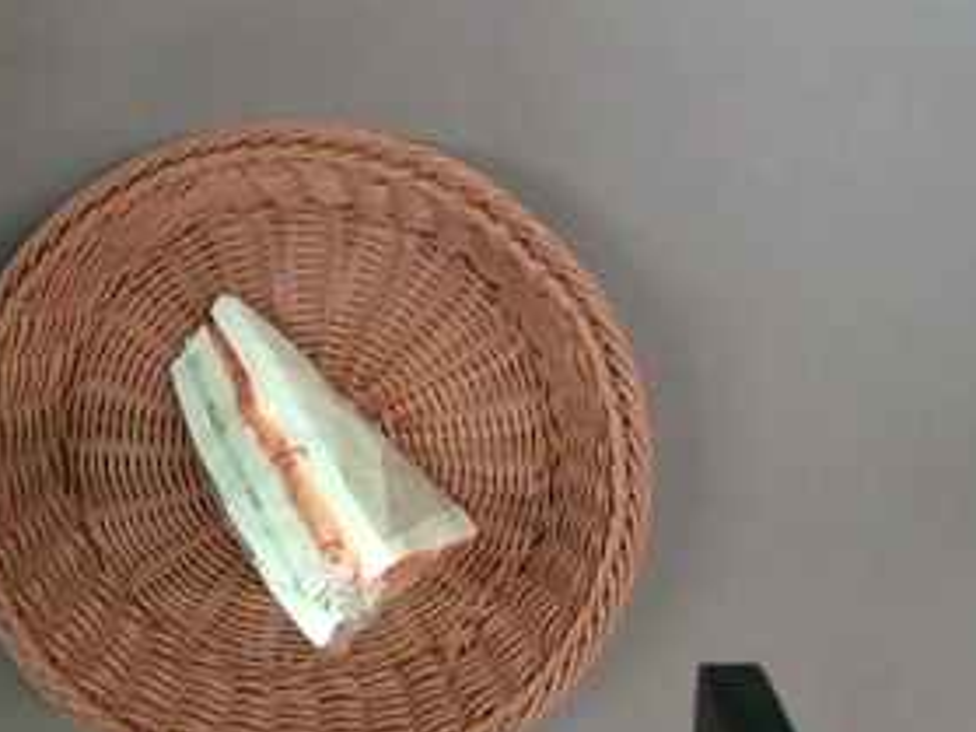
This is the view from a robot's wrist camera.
Which is narrower when measured in real life, the basket at (407, 274) or the sandwich?
(a) the basket
(b) the sandwich
(b)
Ignoring horizontal offset, is the sandwich down or up from the basket at (407, 274) in the frame?
(a) down
(b) up
(a)
To get the sandwich to the horizontal middle of the wrist-camera image, which way does it need to be moved sideways?
(a) left
(b) right
(b)
